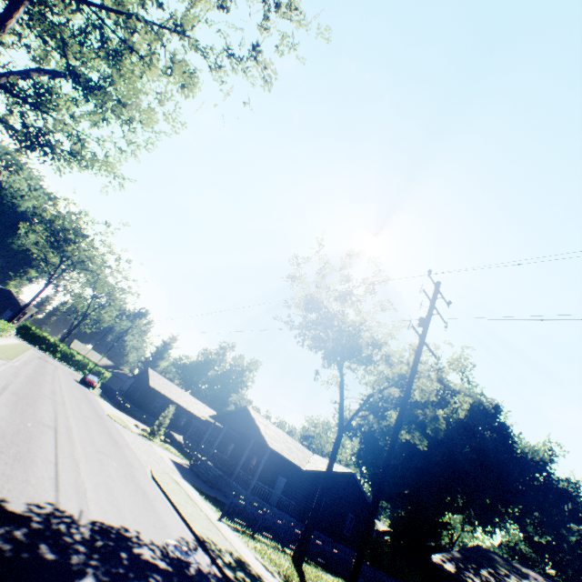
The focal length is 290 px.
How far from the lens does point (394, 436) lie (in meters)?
8.94

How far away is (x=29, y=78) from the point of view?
39.8 feet

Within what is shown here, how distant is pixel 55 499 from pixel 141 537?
2.50 meters

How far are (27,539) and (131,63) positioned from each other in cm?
1991

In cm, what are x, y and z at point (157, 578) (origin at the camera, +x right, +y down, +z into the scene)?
(-306, 660, 668)

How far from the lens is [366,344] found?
68.1 ft

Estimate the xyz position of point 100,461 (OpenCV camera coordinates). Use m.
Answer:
(-8.18, 7.32, 12.50)

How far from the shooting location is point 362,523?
93.7 ft

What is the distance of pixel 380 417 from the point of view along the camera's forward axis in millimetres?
19031

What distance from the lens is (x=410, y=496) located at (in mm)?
41750

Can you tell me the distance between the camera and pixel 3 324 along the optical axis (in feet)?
91.2

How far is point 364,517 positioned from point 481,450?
887 inches

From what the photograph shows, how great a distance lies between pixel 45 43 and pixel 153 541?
22.9 meters

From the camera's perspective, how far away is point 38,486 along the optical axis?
7.45m

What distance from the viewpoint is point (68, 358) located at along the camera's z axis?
63719mm

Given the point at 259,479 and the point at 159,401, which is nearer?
the point at 259,479

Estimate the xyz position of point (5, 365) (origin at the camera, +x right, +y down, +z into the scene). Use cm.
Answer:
(-2031, 528, 2073)

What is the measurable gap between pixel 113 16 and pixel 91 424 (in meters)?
22.1

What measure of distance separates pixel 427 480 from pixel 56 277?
64543mm

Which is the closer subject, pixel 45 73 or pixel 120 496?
pixel 120 496

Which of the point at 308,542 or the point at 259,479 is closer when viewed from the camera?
the point at 308,542

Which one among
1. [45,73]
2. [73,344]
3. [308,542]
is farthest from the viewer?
[73,344]

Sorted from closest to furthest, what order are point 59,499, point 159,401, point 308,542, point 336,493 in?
point 59,499
point 308,542
point 336,493
point 159,401
